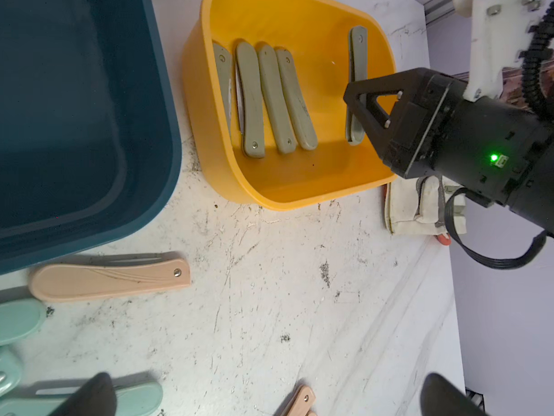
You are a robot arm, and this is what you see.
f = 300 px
(1) Kindly provide the distance between the peach knife at pixel (108,279) and the spot at pixel (437,322).
Solution: 52.2 centimetres
(2) Kindly provide the distance between the spot at pixel (304,204) and the spot at pixel (233,180).
Solution: 6.5 centimetres
(3) Kindly provide the distance between the dark teal box at pixel (145,91) and the spot at pixel (496,136).
Solution: 22.4 centimetres
(4) Kindly provide the distance between the spot at pixel (327,207) and the spot at pixel (293,285).
Solution: 9.8 centimetres
(5) what depth is the dark teal box at pixel (145,91) at
Solution: 18.7 centimetres
(6) I want to know how far the spot at pixel (496,136) is from the camera.
Solution: 20.1 centimetres
(7) Estimate how far from the lens the spot at pixel (293,285) is.
Solution: 31.6 centimetres
